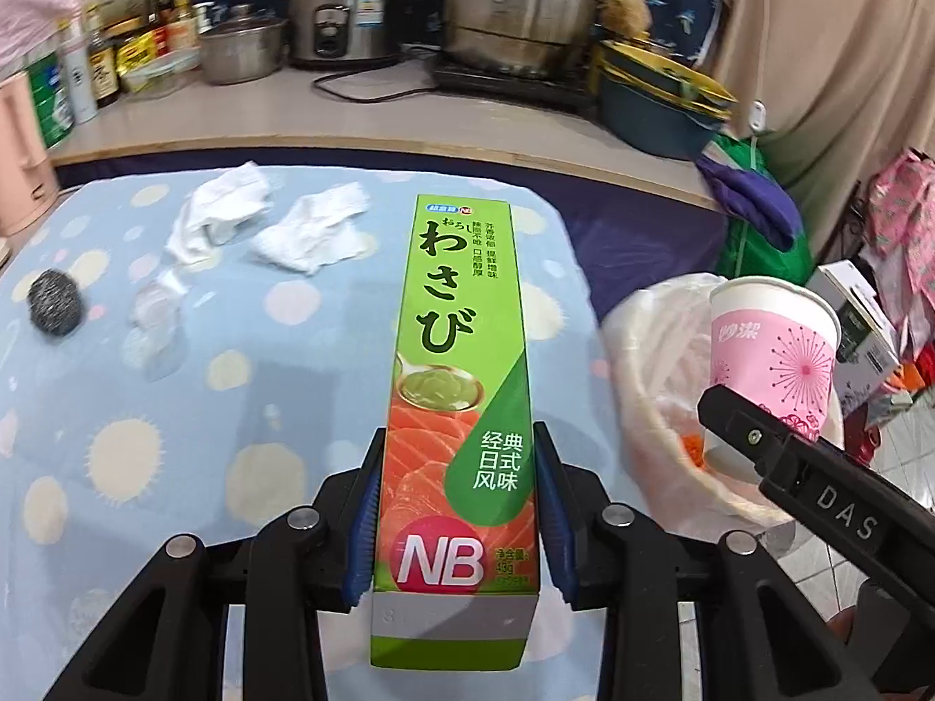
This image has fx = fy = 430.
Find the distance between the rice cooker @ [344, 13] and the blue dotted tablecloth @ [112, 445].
0.735 m
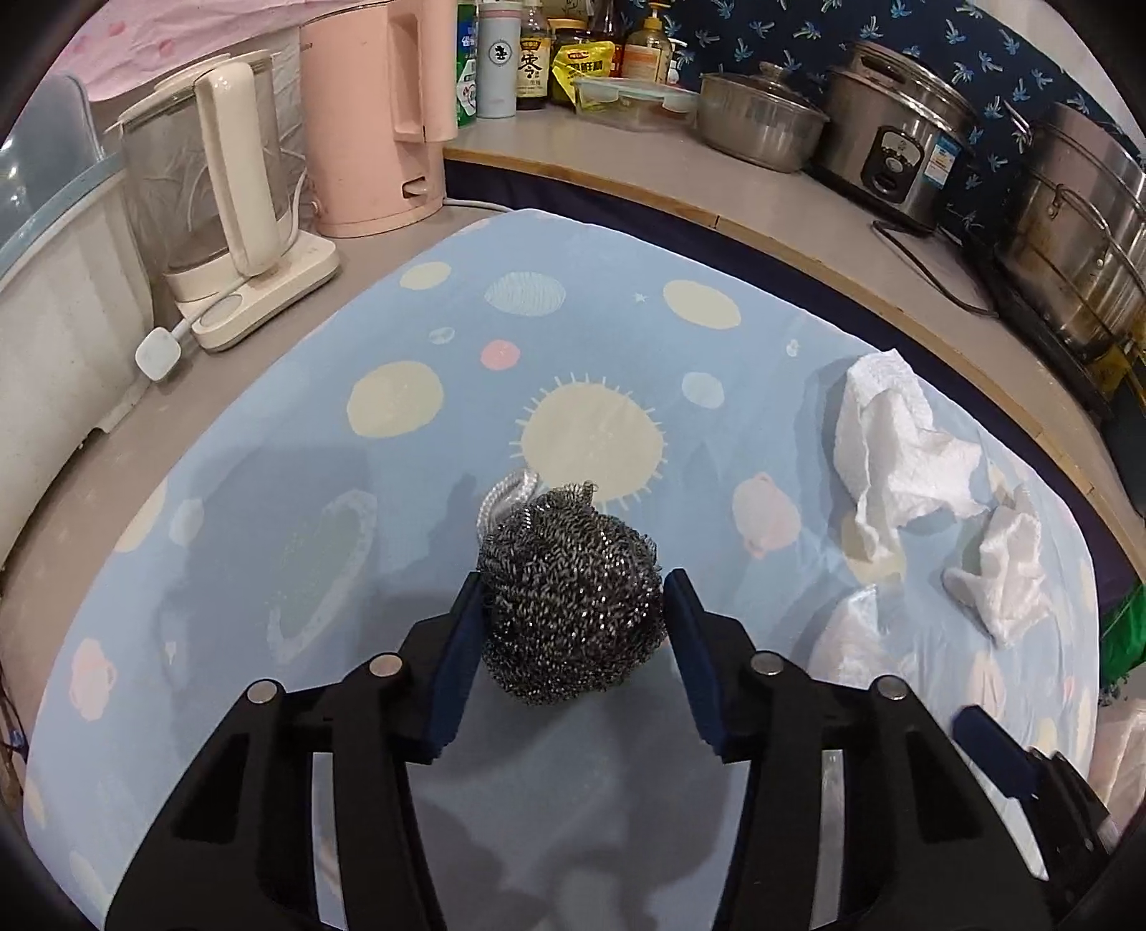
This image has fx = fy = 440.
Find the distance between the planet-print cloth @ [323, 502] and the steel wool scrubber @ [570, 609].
0.118 m
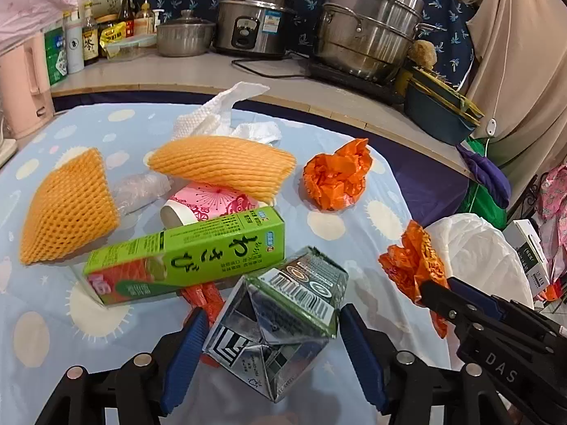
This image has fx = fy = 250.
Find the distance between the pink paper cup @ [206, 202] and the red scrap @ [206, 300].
0.078 m
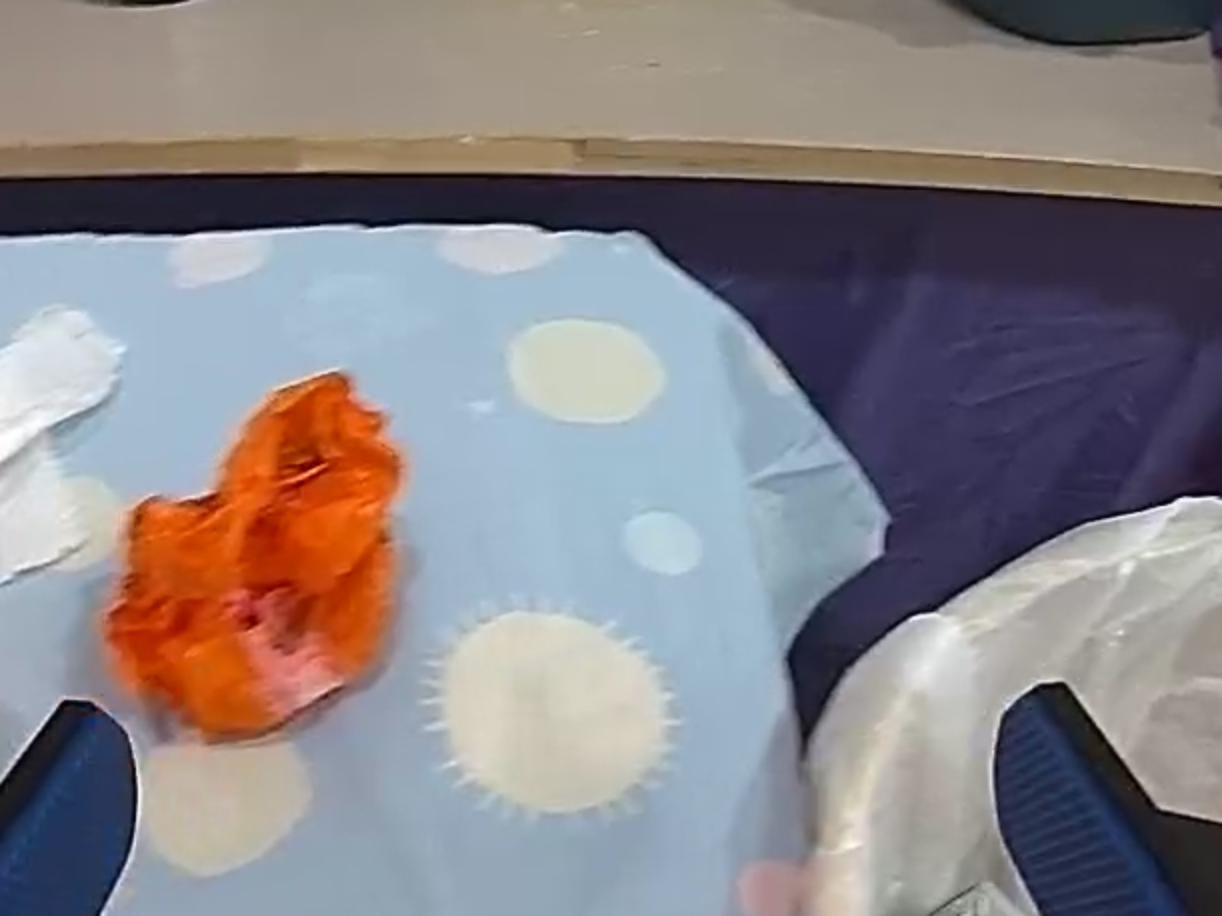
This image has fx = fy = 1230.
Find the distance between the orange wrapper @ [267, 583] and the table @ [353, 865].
0.075 m
